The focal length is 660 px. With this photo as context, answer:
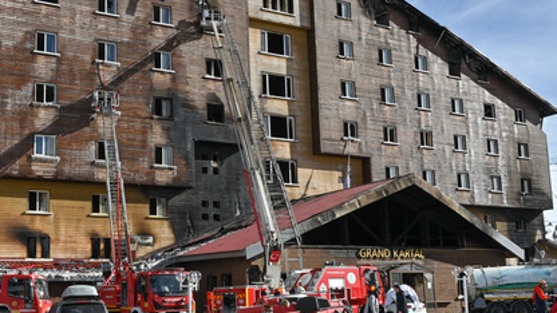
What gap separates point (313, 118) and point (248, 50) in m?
6.66

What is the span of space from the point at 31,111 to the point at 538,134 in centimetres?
4143

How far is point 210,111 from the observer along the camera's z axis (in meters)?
43.3

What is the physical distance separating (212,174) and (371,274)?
15523 mm

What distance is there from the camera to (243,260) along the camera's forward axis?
3175cm

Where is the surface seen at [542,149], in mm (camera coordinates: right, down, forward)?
(21619, -483, 57739)

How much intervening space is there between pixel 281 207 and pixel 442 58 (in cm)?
2172

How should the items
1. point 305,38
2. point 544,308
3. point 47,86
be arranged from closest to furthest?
point 544,308
point 47,86
point 305,38

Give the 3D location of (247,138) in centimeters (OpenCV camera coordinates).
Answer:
(-160, -89, 3317)

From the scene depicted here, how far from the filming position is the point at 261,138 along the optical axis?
143 feet

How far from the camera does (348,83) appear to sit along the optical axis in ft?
161

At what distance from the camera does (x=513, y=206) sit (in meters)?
54.1

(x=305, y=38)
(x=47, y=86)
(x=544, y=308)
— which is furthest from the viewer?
(x=305, y=38)

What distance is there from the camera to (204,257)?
112ft

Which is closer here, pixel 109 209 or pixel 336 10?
pixel 109 209

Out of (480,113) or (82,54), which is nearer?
(82,54)

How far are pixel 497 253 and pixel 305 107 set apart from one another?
16067 mm

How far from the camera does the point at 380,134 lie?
1950 inches

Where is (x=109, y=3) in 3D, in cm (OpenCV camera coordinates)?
(-1045, -944, 4069)

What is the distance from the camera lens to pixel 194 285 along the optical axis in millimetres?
24394

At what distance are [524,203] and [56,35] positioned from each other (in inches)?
1488

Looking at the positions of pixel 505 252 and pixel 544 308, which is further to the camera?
pixel 505 252

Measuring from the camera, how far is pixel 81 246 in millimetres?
37022
